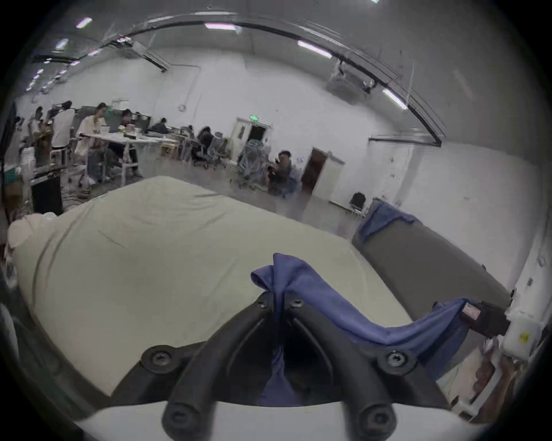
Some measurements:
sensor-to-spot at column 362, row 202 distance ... 660 cm
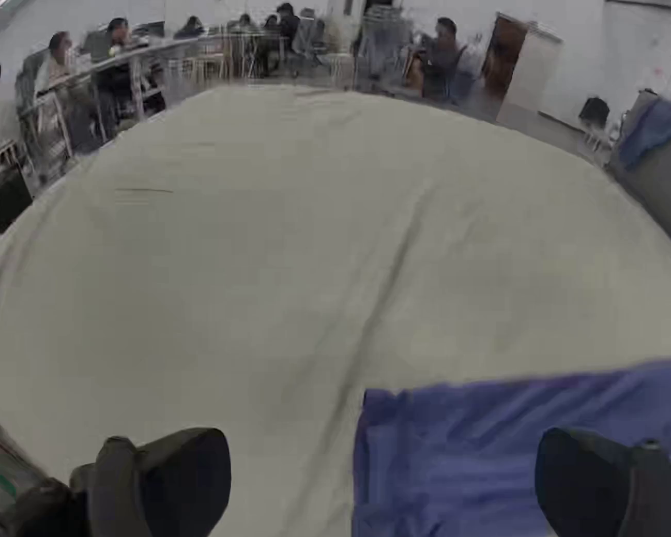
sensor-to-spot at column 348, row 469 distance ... 21 cm
